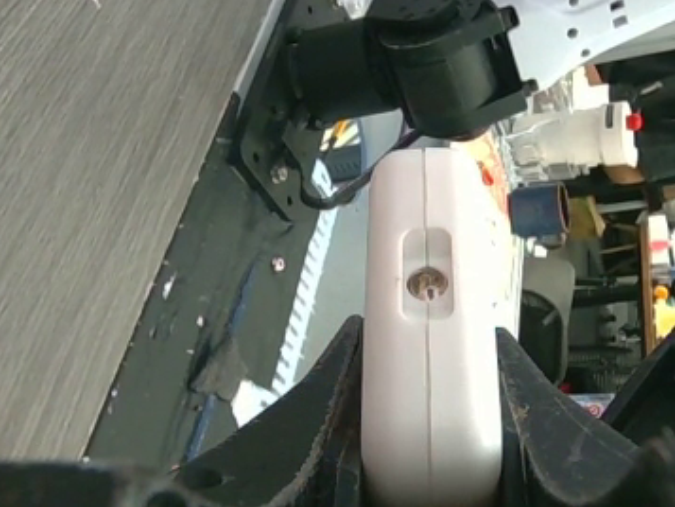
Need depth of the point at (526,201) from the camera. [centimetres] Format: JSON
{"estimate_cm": 91.0}
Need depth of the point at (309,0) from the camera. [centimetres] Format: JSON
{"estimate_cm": 51.7}
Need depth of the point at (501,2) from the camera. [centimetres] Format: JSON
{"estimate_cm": 40.8}
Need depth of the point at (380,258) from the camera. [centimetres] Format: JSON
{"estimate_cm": 9.8}
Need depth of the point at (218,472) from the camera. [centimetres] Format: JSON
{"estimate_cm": 7.9}
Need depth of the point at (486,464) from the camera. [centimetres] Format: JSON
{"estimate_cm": 8.4}
